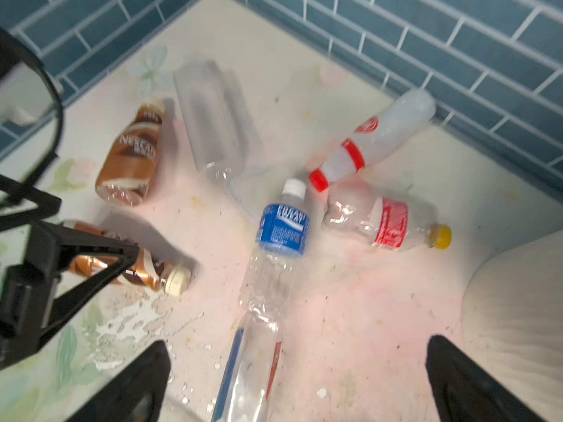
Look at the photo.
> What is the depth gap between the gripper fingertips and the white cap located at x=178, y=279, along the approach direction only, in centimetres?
19 centimetres
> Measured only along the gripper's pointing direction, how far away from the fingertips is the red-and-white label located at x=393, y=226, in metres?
0.22 metres
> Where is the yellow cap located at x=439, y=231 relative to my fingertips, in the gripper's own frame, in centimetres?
Right: 19 centimetres, down: 10 centimetres, forward: 23 centimetres
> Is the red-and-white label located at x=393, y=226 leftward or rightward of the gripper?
Right
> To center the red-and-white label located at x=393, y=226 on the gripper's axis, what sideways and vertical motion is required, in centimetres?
Right: 12 centimetres, down: 8 centimetres
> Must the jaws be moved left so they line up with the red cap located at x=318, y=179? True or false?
False
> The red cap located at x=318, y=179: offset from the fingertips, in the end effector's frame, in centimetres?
Right: 4 centimetres, down: 6 centimetres, forward: 29 centimetres
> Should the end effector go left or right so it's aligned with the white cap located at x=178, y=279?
Left
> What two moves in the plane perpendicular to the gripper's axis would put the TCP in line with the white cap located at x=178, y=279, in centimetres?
Left: 14 centimetres, down: 14 centimetres
